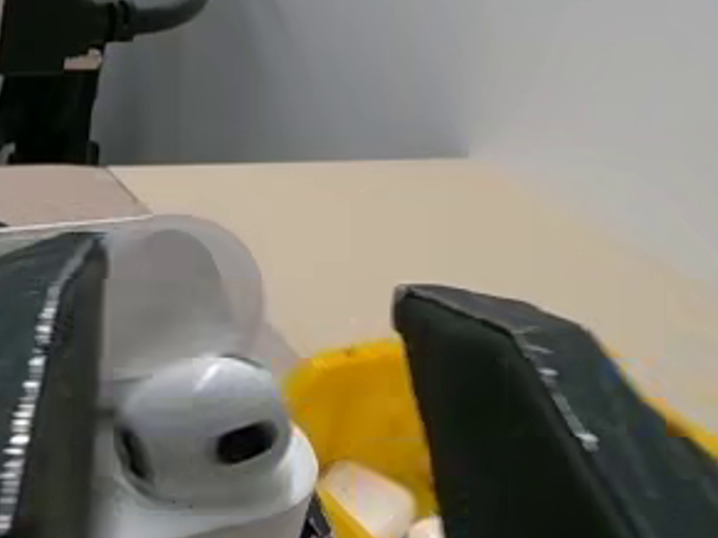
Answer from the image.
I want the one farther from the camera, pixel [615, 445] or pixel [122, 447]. pixel [122, 447]
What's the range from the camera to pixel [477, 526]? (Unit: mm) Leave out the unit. 86
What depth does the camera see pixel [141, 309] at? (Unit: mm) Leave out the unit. 110
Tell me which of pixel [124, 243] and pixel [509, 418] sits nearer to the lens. pixel [509, 418]
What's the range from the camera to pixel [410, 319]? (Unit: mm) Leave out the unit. 104
